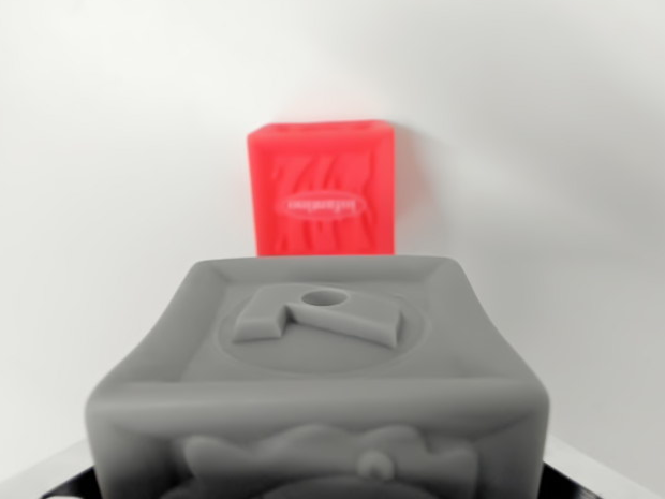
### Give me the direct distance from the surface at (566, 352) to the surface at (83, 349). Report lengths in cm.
Estimated: 25.0 centimeters.

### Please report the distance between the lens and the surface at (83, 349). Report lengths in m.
Looks like 0.284 meters.

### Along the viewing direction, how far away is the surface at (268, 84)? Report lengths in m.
0.245 meters from the camera.

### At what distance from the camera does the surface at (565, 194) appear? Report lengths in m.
That's 0.257 meters.

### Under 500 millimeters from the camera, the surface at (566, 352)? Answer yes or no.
yes

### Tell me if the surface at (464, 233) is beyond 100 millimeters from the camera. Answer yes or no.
yes

